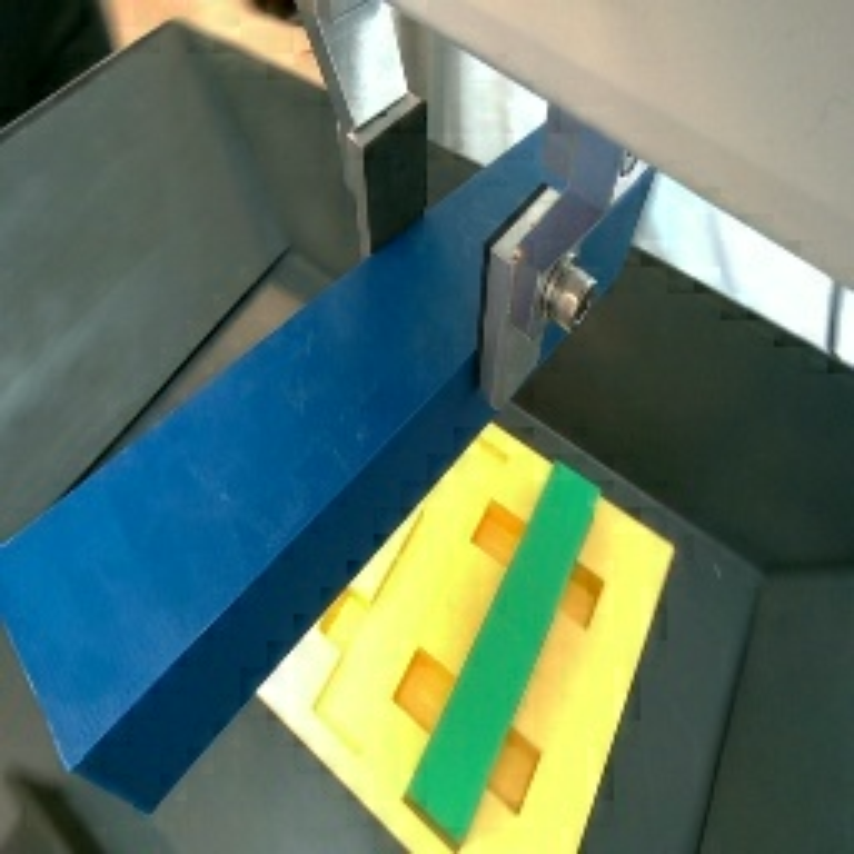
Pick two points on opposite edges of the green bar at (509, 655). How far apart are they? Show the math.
Real size ≈ 3.8 cm
Edge pixels: (474, 640), (532, 665)
Apparent size = sqrt((532 - 474)^2 + (665 - 640)^2) = 63 px
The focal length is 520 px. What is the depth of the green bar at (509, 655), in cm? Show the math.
Depth = focal length * real size / apparent size = 520 * 3.8 / 63 = 31.4 cm
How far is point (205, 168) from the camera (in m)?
0.542
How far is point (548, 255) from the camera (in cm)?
12.1
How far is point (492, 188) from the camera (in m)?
0.182
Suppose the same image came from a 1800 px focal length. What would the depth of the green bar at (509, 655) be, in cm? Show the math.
Depth = focal length * real size / apparent size = 1800 * 3.8 / 63 = 108.6 cm
